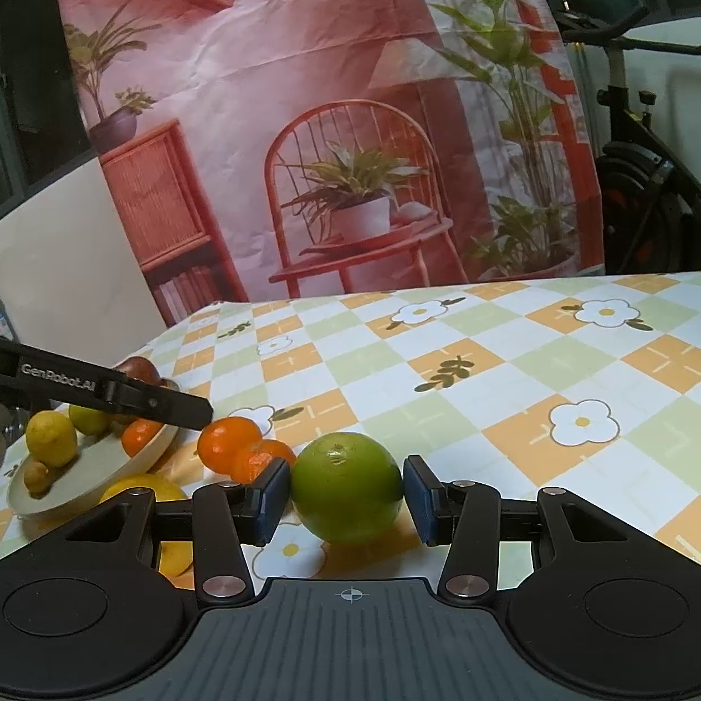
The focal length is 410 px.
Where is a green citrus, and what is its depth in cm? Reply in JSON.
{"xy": [345, 477], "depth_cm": 12.9}
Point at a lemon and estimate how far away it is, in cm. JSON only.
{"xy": [50, 434], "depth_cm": 29.9}
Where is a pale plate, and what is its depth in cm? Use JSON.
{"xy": [102, 461], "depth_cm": 30.9}
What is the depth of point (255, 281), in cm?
92.3
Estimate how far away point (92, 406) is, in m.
0.15
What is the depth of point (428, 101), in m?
0.82
